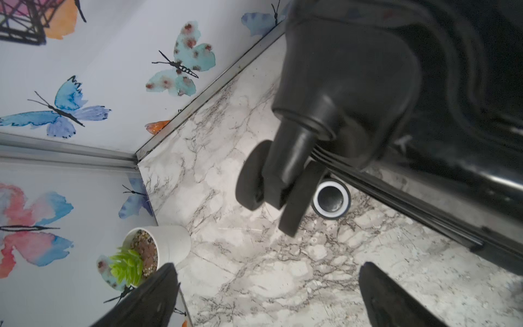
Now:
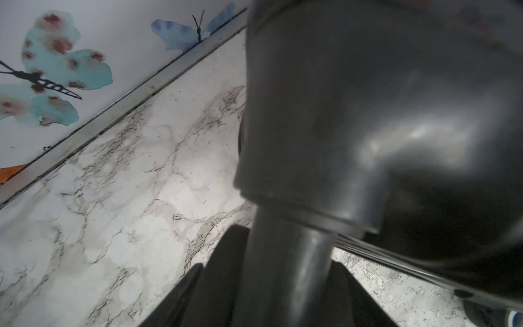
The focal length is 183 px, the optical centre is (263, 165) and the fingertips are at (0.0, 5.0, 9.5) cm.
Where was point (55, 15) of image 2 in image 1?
[189, 24]
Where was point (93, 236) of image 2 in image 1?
[199, 166]
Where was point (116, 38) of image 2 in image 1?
[219, 33]
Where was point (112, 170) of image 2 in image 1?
[211, 126]
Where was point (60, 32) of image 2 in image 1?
[191, 34]
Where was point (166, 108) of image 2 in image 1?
[246, 83]
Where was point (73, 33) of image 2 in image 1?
[197, 34]
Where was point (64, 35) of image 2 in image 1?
[192, 36]
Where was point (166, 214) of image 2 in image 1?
[239, 159]
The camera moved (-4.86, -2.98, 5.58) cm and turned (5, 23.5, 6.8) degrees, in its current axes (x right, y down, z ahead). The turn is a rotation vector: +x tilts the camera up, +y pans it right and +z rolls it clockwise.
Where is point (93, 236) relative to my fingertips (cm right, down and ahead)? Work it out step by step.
In image 1: (199, 166)
Lens distortion: small, but non-square pixels can throw off triangulation
Estimated depth ≈ 23.8 cm
Right of the camera ≈ -22.2 cm
Down from the camera ≈ 8.5 cm
Offset = (right, down, depth) - fingertips = (-22.2, 8.5, 23.8) - (0.0, 5.0, 9.5) = (-22.2, 3.5, 14.3) cm
Between the fingers? no
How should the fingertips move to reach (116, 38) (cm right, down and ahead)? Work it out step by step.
In image 1: (219, 33)
Lens distortion: small
Corrected for the turn = (219, 33) rotated by (-5, -23.5, -6.8) degrees = (113, 41)
Shift in x = 113 - 116 = -3 px, too small to triangulate
Estimated depth ≈ 20.1 cm
Right of the camera ≈ -16.2 cm
Down from the camera ≈ -13.1 cm
Offset = (right, down, depth) - fingertips = (-16.2, -13.1, 20.1) - (0.0, 5.0, 9.5) = (-16.2, -18.1, 10.6) cm
Between the fingers? no
